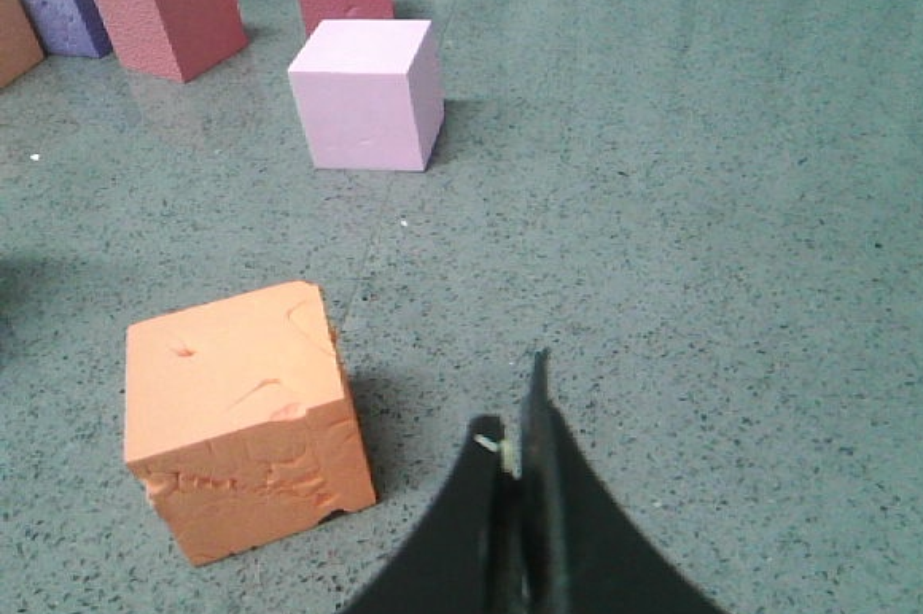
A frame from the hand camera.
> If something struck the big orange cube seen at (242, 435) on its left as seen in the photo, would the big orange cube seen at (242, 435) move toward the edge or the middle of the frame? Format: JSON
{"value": "the middle"}
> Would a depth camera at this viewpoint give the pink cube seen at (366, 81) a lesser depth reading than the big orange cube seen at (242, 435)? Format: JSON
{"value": "no"}
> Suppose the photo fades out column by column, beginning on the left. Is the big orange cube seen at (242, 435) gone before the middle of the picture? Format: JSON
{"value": "yes"}
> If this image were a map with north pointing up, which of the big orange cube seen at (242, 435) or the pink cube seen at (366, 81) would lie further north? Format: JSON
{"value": "the pink cube"}
